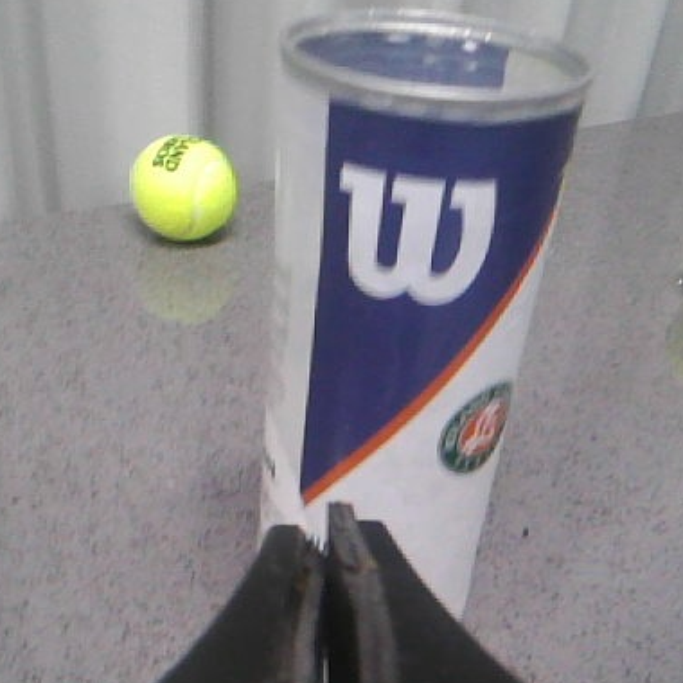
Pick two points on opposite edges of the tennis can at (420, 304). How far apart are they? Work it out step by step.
True size ≈ 6.7 cm
Opposite edges: (276, 271), (527, 330)
Size in the image = sqrt((527 - 276)^2 + (330 - 271)^2) = 258 px
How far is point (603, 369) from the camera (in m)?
0.48
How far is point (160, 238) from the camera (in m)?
0.58
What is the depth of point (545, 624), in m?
0.33
